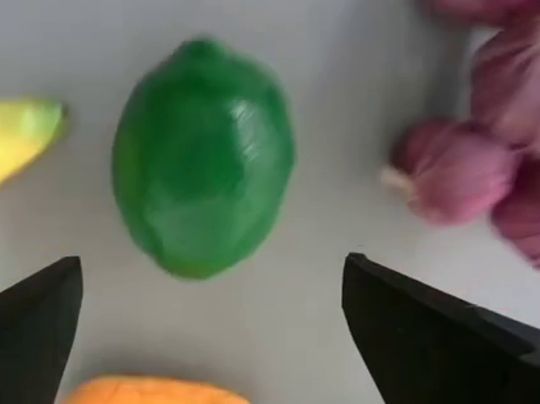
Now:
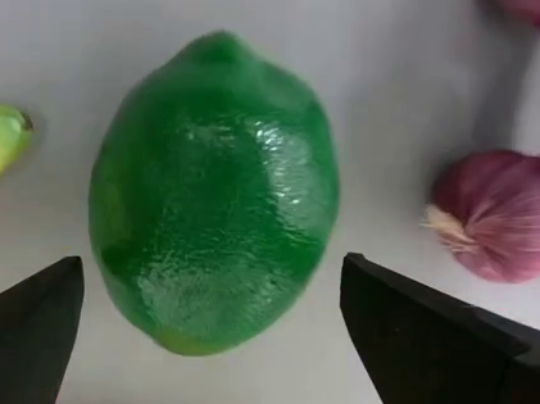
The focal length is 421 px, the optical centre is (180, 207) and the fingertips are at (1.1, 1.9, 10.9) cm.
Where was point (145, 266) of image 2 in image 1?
[156, 209]
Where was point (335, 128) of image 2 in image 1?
[294, 105]
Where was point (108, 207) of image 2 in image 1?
[127, 169]
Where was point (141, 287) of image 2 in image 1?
[154, 225]
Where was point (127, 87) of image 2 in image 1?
[135, 80]
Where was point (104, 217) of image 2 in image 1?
[125, 177]
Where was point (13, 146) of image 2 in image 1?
[55, 129]
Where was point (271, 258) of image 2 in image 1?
[247, 198]
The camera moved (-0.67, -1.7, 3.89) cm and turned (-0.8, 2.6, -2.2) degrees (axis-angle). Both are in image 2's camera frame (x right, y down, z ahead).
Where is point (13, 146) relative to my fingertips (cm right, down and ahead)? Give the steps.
Same point in image 1: (55, 129)
Lens distortion: small
Without the rotation = (55, 129) rotated by (0.8, -2.6, 2.2) degrees = (37, 117)
Parallax in y = 117 - 146 = -29 px
Pixels from centre = 117 - 207 = -90 px
Depth = (focal length × move down - pixels from centre × move ahead) / parallax = (421 × (-1.7) - (-90) × 3.89) / (-29) = (-715.7 - (-350.1)) / (-29) = -365.6 / (-29) = 12.6 cm
Right of the camera = (x - centre x) × depth / focal length = (13 - 180) × 12.6 / 421 = -5.0 cm
Down from the camera = (y - centre y) × depth / focal length = (146 - 207) × 12.6 / 421 = -1.8 cm
From the fingertips = (right, down, depth) - fingertips = (-5.0, -1.8, 12.6) - (1.1, 1.9, 10.9) = (-6.1, -3.7, 1.7) cm
If I closed now, would that point be between the fingertips? no
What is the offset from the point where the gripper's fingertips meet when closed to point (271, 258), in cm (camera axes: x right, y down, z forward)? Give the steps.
Same point in image 1: (247, 198)
Lens distortion: small
Without the rotation = (247, 198) rotated by (0.8, -2.6, 2.2) degrees = (228, 194)
Parallax in y = 194 - 258 = -64 px
Pixels from centre = 194 - 207 = -13 px
Depth = (focal length × move down - pixels from centre × move ahead) / parallax = (421 × (-1.7) - (-13) × 3.89) / (-64) = (-715.7 - (-50.57)) / (-64) = -665.13 / (-64) = 10.4 cm
Right of the camera = (x - centre x) × depth / focal length = (271 - 180) × 10.4 / 421 = 2.2 cm
Down from the camera = (y - centre y) × depth / focal length = (258 - 207) × 10.4 / 421 = 1.3 cm
From the fingertips = (right, down, depth) - fingertips = (2.2, 1.3, 10.4) - (1.1, 1.9, 10.9) = (1.1, -0.6, -0.5) cm
If I closed now, would that point be between the fingertips? yes
